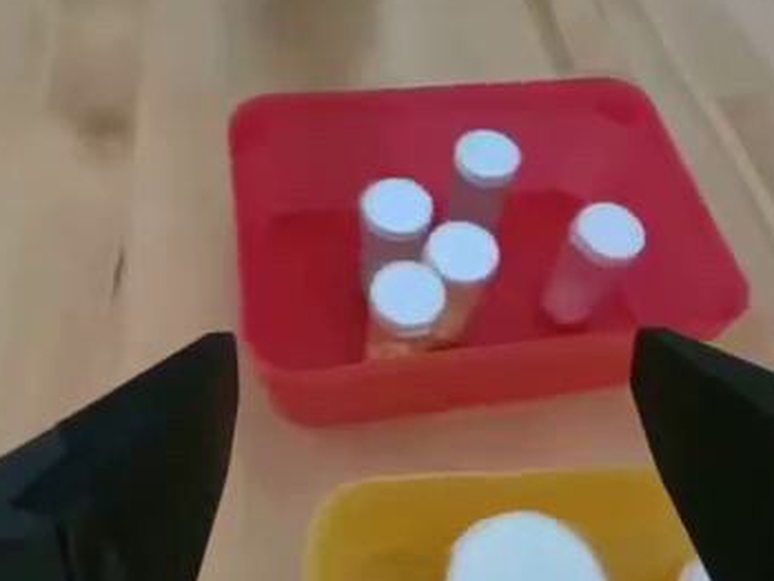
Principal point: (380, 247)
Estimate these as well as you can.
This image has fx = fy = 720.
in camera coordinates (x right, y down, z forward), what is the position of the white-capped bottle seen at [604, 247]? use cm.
(8.7, 0.0, 27.4)

